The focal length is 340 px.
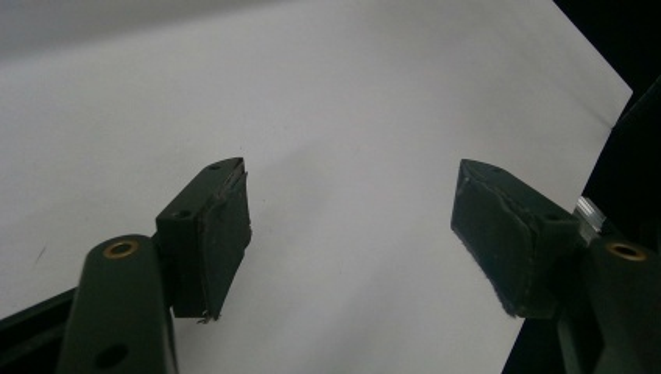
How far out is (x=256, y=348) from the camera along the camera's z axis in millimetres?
122

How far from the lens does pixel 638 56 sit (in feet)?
1.599

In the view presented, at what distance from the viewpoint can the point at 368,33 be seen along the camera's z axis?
233 millimetres

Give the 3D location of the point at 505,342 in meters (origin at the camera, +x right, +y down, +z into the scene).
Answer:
(0.095, 0.083, 0.179)

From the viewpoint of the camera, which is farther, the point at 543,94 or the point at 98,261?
the point at 543,94

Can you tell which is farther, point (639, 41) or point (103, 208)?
point (639, 41)

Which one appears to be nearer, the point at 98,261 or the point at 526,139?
the point at 98,261

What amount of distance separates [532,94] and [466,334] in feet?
0.817

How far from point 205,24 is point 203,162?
3.15 inches

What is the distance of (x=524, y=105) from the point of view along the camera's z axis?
0.978ft

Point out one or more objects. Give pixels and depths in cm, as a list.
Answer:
- bench [351, 94]: 20.0 cm

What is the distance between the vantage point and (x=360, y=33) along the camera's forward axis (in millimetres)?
228

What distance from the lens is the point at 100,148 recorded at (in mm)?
125

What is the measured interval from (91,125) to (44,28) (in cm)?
4.7

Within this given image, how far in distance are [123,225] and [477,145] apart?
219mm

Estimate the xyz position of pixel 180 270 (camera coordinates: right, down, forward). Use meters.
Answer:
(-0.032, 0.018, 0.072)

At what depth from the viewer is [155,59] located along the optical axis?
151mm

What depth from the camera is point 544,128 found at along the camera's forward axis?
0.976 feet
